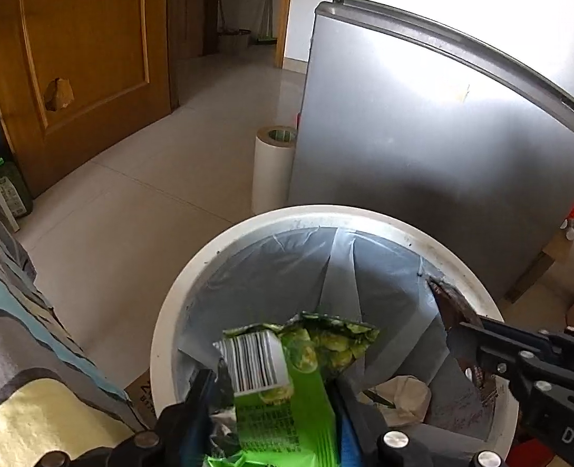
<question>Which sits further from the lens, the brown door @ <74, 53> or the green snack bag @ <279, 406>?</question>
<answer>The brown door.</answer>
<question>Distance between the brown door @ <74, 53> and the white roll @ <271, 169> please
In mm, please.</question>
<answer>837 mm.</answer>
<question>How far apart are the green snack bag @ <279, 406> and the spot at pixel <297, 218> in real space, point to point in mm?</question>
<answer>181 mm.</answer>
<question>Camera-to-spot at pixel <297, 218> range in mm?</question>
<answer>249 mm.</answer>
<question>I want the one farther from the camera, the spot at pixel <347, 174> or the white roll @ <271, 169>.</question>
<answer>The white roll @ <271, 169>.</answer>
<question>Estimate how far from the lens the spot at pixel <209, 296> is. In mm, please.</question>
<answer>210 mm.</answer>
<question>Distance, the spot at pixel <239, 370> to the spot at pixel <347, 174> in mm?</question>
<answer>506 mm.</answer>
